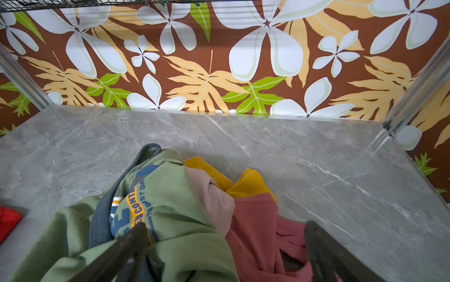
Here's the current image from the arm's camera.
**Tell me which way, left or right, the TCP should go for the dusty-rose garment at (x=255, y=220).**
Hmm, right.

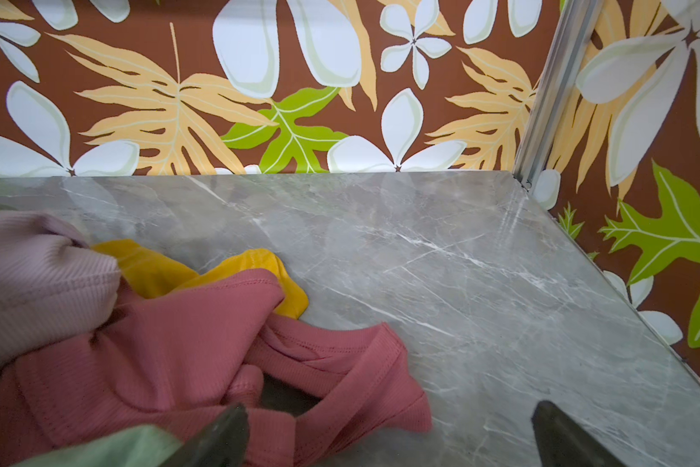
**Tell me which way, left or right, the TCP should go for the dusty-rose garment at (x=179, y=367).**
Hmm, left.

